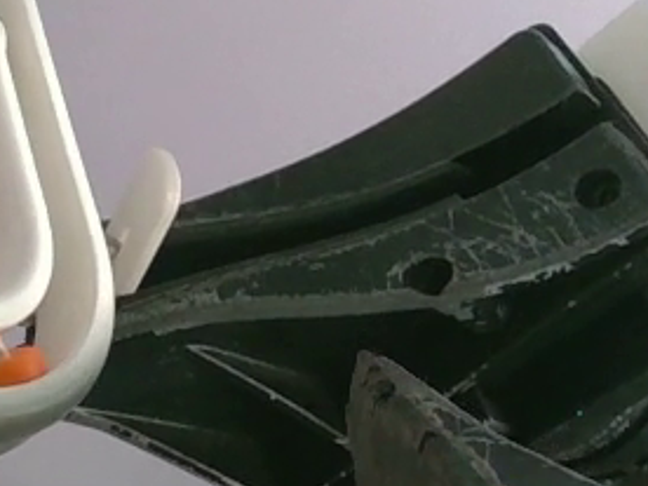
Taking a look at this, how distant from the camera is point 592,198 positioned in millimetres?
194

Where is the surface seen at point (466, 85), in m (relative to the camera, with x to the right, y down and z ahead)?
(0.027, -0.031, 0.211)

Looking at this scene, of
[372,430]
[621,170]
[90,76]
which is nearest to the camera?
[372,430]

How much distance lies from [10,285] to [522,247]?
0.339 ft

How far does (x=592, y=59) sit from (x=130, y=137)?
18.89 inches

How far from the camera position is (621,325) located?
19.7cm

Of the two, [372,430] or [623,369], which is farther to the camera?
[623,369]

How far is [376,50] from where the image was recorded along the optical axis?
659 mm

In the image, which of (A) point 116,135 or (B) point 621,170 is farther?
(A) point 116,135

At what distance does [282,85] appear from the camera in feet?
2.169

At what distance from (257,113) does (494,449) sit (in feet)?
1.872

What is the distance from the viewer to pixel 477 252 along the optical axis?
0.190 metres

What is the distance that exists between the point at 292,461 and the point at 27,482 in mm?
586

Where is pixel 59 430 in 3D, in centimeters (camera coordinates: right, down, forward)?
(-19.7, 14.0, 72.7)

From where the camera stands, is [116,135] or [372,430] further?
[116,135]

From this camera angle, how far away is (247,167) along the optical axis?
67.5 cm

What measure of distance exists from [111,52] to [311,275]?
19.48 inches

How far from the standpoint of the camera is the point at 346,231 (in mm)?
199

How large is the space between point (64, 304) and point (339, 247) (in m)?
0.080

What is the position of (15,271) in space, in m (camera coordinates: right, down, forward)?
(-0.036, 0.003, 0.114)

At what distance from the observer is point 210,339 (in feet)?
0.598

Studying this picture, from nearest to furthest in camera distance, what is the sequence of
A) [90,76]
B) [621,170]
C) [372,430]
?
[372,430] → [621,170] → [90,76]

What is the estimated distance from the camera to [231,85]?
2.160 feet
